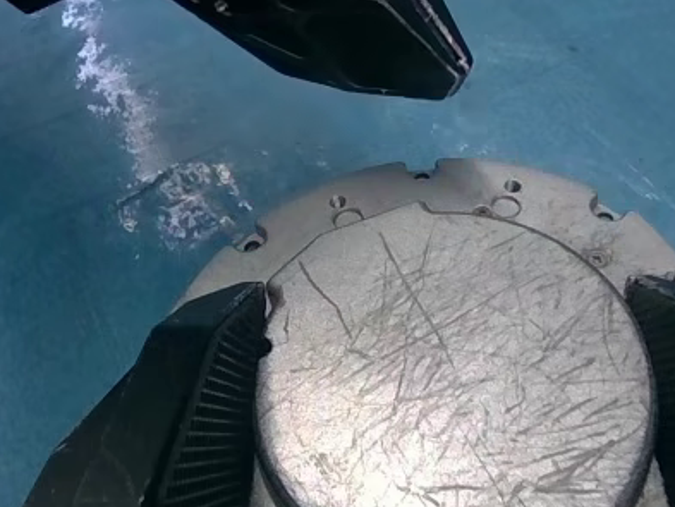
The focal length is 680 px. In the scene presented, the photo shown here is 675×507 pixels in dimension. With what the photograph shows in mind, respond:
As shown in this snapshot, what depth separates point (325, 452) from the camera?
0.087 metres

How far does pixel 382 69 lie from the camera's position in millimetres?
109

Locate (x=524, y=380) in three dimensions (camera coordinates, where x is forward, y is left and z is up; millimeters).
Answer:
(90, -25, -17)

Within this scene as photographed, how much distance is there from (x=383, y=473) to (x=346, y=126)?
0.446 feet

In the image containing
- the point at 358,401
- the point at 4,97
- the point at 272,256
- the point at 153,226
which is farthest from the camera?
the point at 4,97

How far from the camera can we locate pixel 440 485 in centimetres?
8.2

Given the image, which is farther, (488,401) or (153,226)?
(153,226)

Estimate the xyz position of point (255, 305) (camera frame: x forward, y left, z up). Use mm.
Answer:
(98, 12, -7)

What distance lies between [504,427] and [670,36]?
0.592ft

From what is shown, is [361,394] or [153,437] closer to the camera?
[153,437]

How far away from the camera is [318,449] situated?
0.286ft

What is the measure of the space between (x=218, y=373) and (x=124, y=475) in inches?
0.74

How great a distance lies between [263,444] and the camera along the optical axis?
3.51 inches

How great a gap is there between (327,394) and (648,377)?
0.042 metres

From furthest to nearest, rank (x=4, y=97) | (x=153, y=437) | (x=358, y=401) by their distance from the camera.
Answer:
(x=4, y=97) > (x=358, y=401) > (x=153, y=437)

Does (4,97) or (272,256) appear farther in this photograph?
(4,97)

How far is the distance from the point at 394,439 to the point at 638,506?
3.1 cm

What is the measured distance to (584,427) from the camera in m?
0.084

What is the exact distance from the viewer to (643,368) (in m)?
0.088

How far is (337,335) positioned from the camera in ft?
0.321

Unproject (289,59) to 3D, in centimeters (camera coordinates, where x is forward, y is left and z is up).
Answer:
(11.4, 0.8, 3.3)

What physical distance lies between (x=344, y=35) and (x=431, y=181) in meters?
0.030

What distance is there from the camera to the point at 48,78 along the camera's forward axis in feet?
0.761
